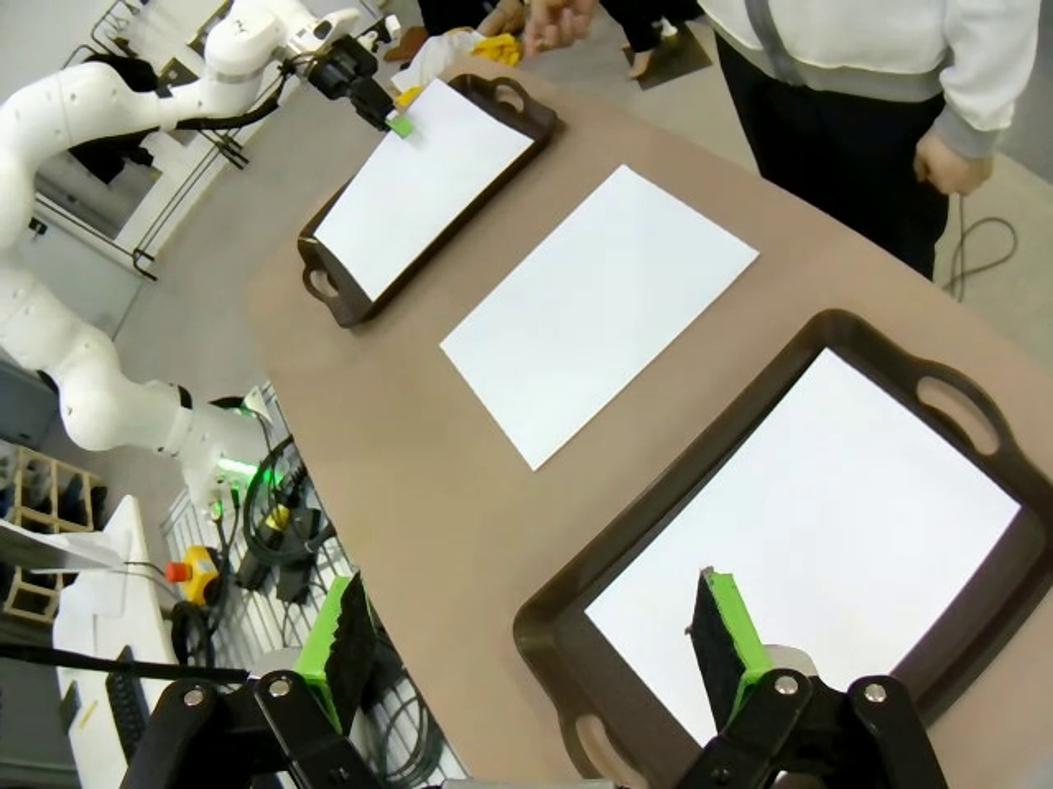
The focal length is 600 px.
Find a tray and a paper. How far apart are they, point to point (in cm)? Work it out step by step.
Tray: pixel (579, 669), depth ≈ 45.8 cm
Paper: pixel (634, 263), depth ≈ 58.2 cm
Gap across the image ≈ 36.8 cm
Depth gap = 58.2 - 45.8 = 12.4 cm
Straight-line distance = √(gap across the image² + depth gap²) = √(36.8² + 12.4²) = 38.8 cm
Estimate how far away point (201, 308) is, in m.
3.06
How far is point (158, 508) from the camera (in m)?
2.56
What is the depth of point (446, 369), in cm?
65.5
